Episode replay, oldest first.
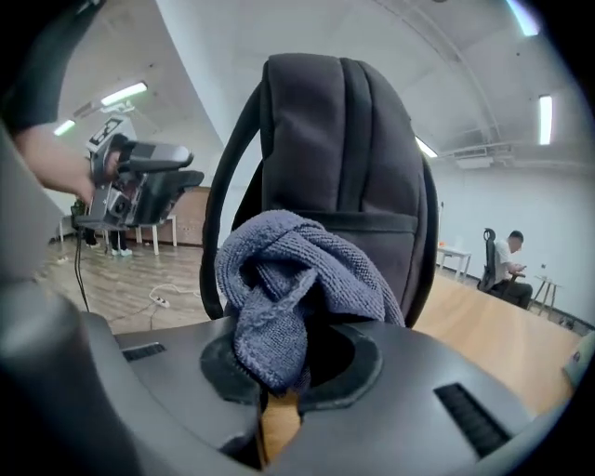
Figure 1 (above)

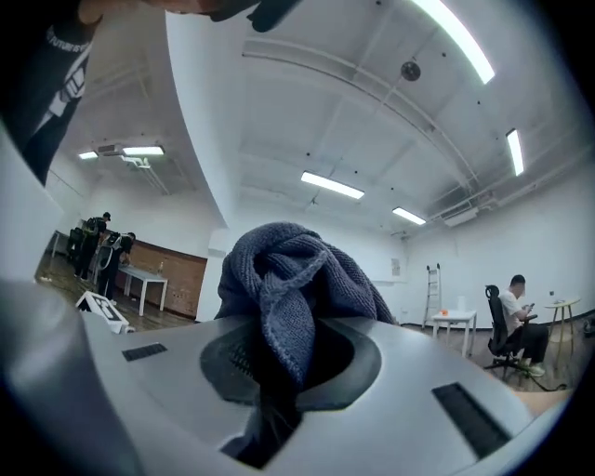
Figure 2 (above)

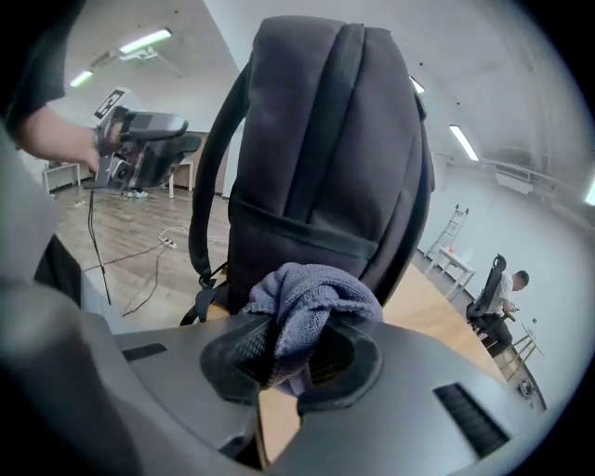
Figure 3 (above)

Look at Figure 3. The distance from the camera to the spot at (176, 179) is 2.81 m.
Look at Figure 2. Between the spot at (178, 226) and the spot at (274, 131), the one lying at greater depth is the spot at (178, 226).
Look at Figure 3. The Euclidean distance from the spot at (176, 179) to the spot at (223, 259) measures 3.17 m.
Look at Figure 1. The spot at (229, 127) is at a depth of 2.22 m.
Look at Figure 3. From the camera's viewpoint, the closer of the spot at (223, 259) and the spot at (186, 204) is the spot at (223, 259).
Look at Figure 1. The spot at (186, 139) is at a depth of 2.38 m.
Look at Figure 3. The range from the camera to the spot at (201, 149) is 2.60 m.
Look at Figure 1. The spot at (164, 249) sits 2.46 m from the camera.
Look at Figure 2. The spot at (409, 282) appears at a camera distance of 3.88 m.
